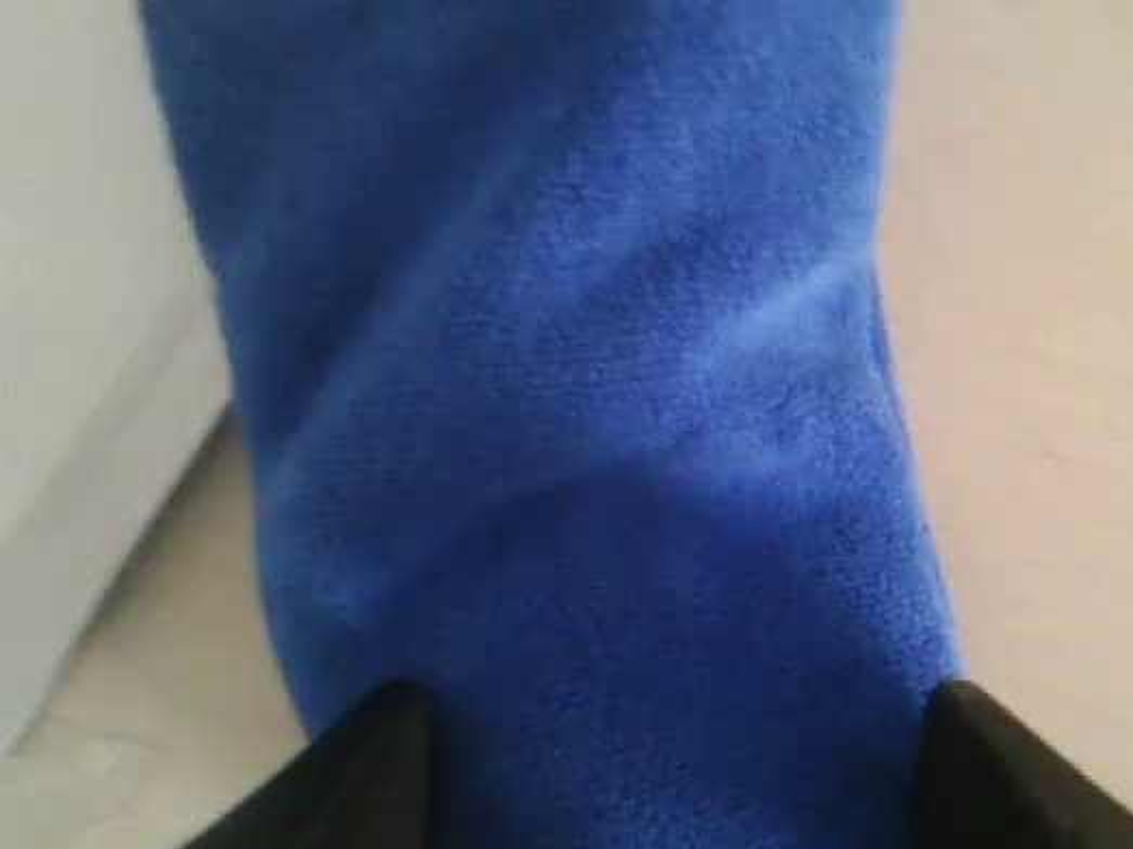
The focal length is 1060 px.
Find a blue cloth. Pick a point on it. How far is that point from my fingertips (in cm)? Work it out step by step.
Where the fingertips would meet: pixel (685, 758), depth ≈ 12.0 cm
Blue cloth: pixel (542, 260), depth ≈ 11.5 cm
Ahead = object depth − fingertip depth = 11.5 − 12.0 = -0.5 cm
Right of the fingertips ≈ -1.5 cm
Down from the fingertips ≈ -5.5 cm
Distance = √(ahead² + right² + down²) = √((-0.5)² + (-1.5)² + (-5.5)²) = 5.7 cm
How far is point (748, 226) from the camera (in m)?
0.118
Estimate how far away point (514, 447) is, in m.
0.116
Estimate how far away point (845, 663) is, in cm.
11.8
